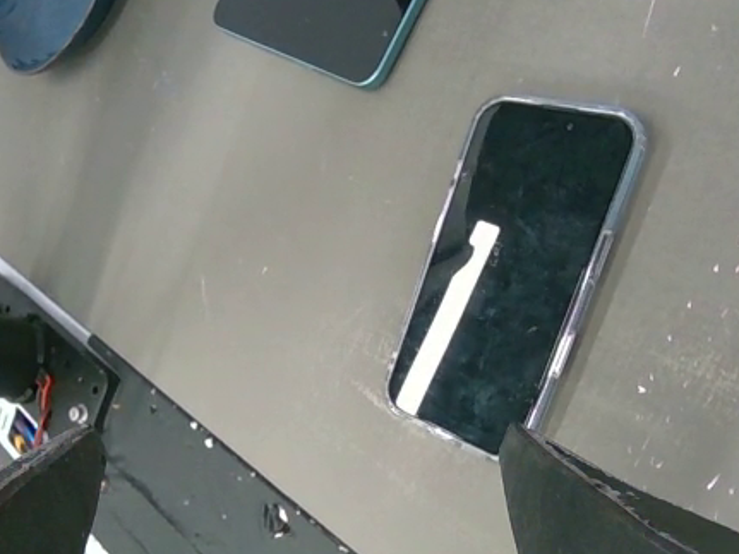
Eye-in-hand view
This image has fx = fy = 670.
Can you estimate how wide the phone at (x=549, y=168) actually is?
(1) 145 mm
(2) 75 mm

2

real length of the phone at (x=549, y=168)?
(1) 35 mm
(2) 305 mm
(3) 148 mm
(4) 72 mm

3

